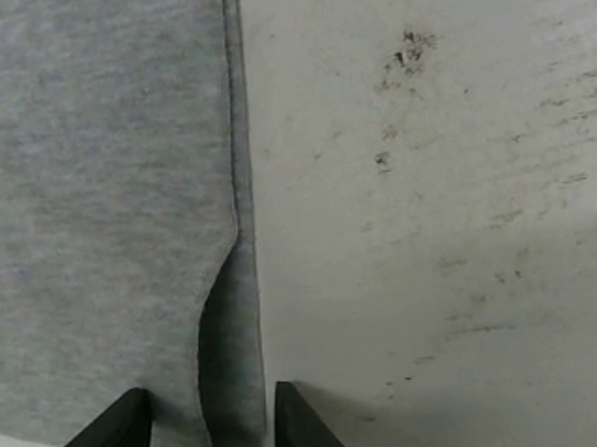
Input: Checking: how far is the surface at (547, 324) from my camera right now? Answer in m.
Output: 0.123 m
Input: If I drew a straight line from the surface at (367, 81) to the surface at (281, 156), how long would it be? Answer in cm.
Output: 2.2 cm
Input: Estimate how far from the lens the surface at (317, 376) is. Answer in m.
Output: 0.144 m
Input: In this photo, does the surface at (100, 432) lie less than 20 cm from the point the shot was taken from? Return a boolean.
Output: true
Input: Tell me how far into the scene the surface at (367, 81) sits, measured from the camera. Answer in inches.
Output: 5.3 in
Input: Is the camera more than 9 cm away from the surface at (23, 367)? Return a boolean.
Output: true
